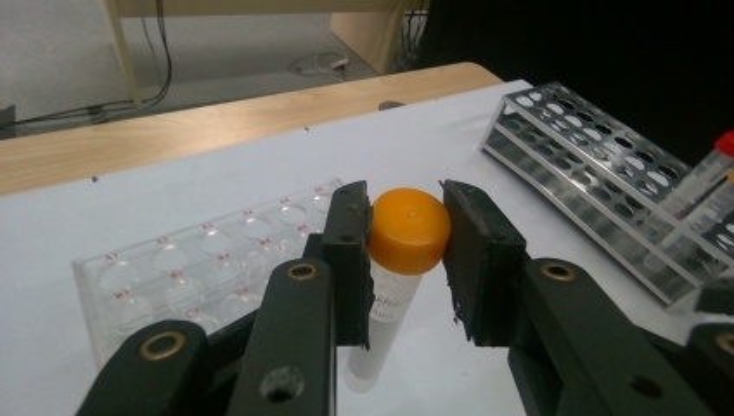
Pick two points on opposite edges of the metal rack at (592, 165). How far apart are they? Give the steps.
Physical size ≈ 11.3 cm
Edge pixels: (581, 226), (651, 142)
Size in pixels = √((651 - 581)² + (226 - 142)²) = 109 px
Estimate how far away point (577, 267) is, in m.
0.074
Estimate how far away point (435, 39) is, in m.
1.481
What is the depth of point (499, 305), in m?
0.082
